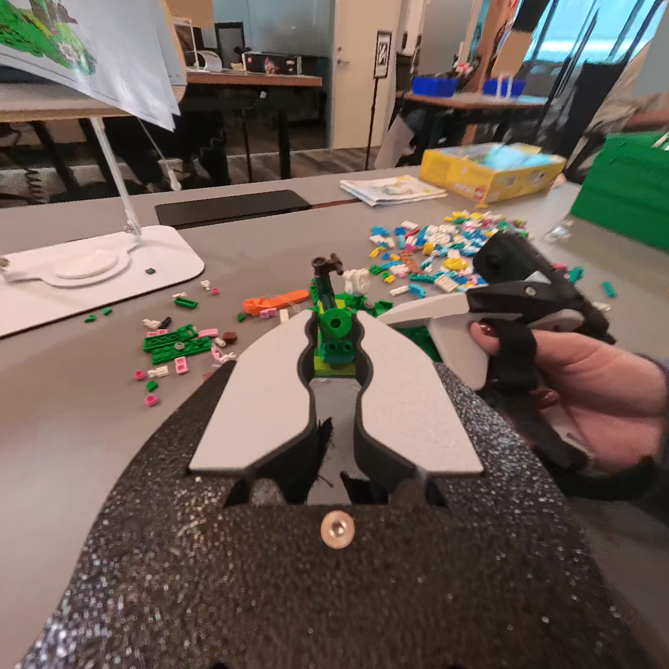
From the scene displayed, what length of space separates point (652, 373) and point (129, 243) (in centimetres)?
51.4

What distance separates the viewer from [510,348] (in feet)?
0.52

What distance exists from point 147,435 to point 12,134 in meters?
1.76

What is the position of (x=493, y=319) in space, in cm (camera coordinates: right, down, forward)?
(9.7, -0.9, 17.1)

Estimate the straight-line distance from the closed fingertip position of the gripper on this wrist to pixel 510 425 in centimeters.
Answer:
11.2

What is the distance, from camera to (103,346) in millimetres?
253

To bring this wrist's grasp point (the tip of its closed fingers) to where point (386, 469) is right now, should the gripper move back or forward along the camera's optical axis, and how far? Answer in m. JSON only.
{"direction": "back", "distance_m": 0.074}

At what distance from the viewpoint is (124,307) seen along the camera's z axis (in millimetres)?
292

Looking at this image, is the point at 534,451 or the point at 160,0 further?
the point at 160,0

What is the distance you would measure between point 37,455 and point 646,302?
618mm

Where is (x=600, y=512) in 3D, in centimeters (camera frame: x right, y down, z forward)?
(16.8, 11.2, 17.7)

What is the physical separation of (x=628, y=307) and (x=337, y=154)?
4142 mm

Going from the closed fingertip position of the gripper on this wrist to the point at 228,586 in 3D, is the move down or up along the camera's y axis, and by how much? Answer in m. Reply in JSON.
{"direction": "down", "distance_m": 0.048}

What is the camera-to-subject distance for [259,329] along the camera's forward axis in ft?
0.92

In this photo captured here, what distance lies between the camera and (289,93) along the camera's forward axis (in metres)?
1.45

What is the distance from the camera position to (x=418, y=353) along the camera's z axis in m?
0.10

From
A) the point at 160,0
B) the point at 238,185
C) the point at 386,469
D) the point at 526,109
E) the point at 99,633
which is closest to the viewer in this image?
the point at 99,633

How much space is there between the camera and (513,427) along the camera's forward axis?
0.490ft

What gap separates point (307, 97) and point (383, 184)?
12.750ft

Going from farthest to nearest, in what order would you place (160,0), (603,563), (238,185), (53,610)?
(238,185), (160,0), (603,563), (53,610)

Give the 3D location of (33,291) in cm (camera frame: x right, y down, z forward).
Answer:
(-31.7, -4.5, 29.6)

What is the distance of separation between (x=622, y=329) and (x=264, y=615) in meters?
0.43

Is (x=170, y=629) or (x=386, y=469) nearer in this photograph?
(x=170, y=629)

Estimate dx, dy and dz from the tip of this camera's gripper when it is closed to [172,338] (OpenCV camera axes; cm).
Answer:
(-15.0, 1.3, 11.7)

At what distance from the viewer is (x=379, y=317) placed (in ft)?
0.58

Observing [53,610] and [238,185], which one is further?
[238,185]

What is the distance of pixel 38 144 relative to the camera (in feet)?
8.61
